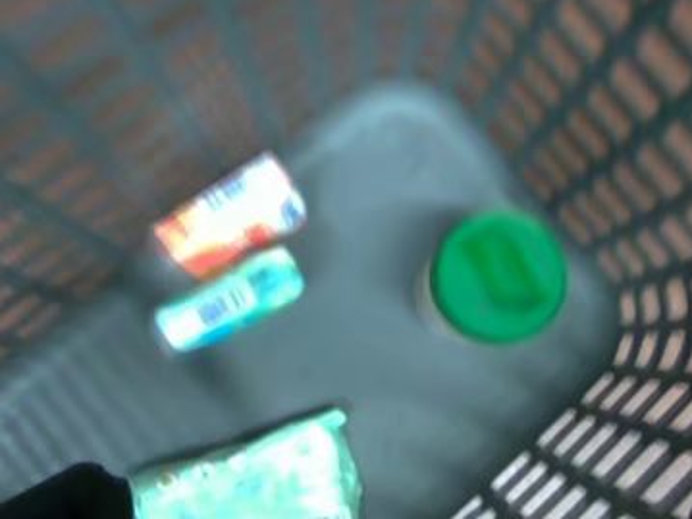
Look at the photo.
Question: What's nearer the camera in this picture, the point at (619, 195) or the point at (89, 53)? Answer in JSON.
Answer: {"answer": "point at (89, 53)"}

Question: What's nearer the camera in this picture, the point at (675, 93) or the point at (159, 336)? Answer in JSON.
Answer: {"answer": "point at (675, 93)"}

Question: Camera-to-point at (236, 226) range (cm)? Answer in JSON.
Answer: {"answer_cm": 34.0}

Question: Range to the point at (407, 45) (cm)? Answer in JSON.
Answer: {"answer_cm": 35.5}

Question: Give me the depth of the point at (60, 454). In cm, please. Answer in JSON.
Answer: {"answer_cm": 36.8}

